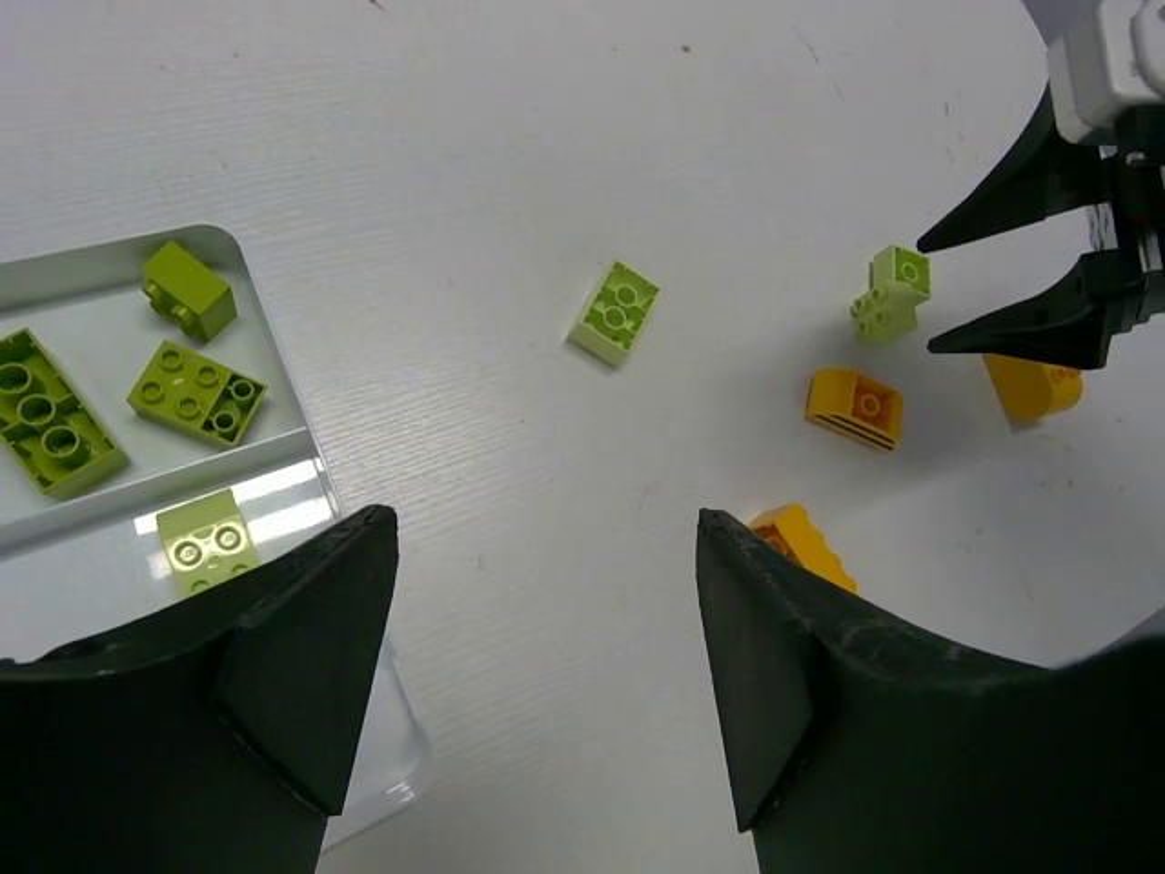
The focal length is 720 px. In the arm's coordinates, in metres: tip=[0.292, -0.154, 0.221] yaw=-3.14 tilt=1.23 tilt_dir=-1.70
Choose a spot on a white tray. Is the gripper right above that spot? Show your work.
White tray: at (82, 559)
Spot straight below the gripper: (405, 611)
Offset right in the picture ≈ -0.136 m
Offset up in the picture ≈ 0.015 m
Picture right, in the arm's axes = (cos(yaw), sin(yaw)) = (cos(-3.14), sin(-3.14)) = (-1.000, -0.002)
Picture up, in the arm's axes = (-sin(yaw), cos(yaw)) = (0.002, -1.000)
Move = offset right × picture right + offset up × picture up = -0.136 × (-1.000, -0.002) + 0.015 × (0.002, -1.000) = (0.136, -0.015) m
Target = tip + move = (0.292, -0.154) + (0.136, -0.015) = (0.428, -0.169) m
Distance to move = √(0.136² + (-0.015)²) = 0.137 m
Lined up (within 0.02 m)? 0.137 ≥ 0.02, so no
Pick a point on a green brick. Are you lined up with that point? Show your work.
Green brick: at (184, 392)
Spot straight below the gripper: (405, 611)
Offset right in the picture ≈ -0.105 m
Offset up in the picture ≈ 0.086 m
Picture right, in the arm's axes = (cos(yaw), sin(yaw)) = (cos(-3.14), sin(-3.14)) = (-1.000, -0.002)
Picture up, in the arm's axes = (-sin(yaw), cos(yaw)) = (0.002, -1.000)
Move = offset right × picture right + offset up × picture up = -0.105 × (-1.000, -0.002) + 0.086 × (0.002, -1.000) = (0.105, -0.086) m
Target = tip + move = (0.292, -0.154) + (0.105, -0.086) = (0.397, -0.240) m
Distance to move = √(0.105² + (-0.086)²) = 0.136 m
Lined up (within 0.02 m)? 0.136 ≥ 0.02, so no
